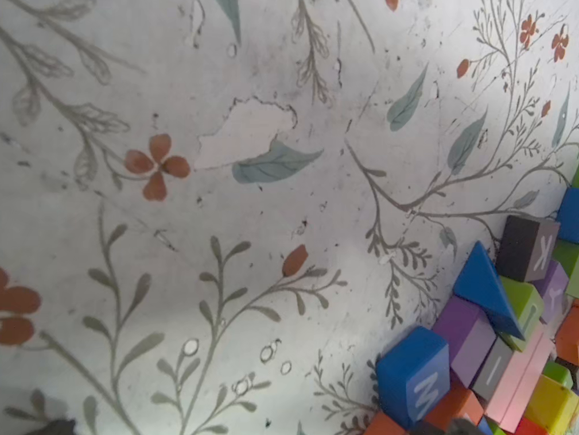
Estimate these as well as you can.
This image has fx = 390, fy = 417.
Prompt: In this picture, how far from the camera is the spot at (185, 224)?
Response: 104 mm

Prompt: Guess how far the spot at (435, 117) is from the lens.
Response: 160 mm

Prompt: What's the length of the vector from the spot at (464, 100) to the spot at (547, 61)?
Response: 75 mm

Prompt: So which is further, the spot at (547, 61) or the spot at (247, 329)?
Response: the spot at (547, 61)

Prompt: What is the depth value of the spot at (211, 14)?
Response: 97 mm

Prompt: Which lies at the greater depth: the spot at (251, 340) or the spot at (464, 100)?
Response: the spot at (464, 100)

